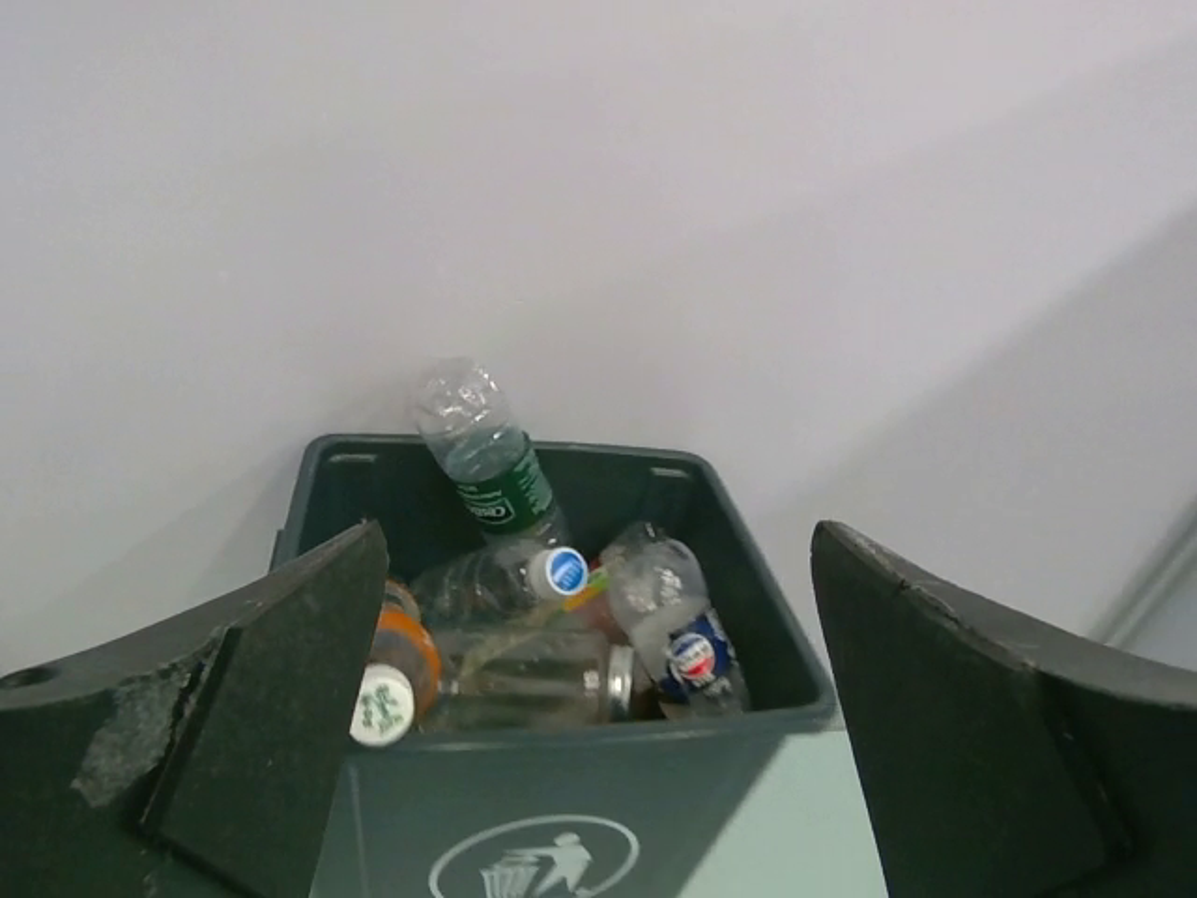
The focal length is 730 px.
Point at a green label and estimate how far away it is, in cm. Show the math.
Pixel: (513, 500)
Opposite edges: (475, 517), (542, 474)
Size in the image = sqrt((542 - 475)**2 + (517 - 474)**2) = 80 px
Actual size ~ 5.3 cm
Depth = focal length * actual size / size in the image = 730 * 5.3 / 80 = 48.4 cm
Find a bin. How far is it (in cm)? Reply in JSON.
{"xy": [591, 812], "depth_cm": 42.7}
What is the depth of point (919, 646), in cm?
9.9
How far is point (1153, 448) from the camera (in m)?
0.736
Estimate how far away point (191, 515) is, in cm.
55.5
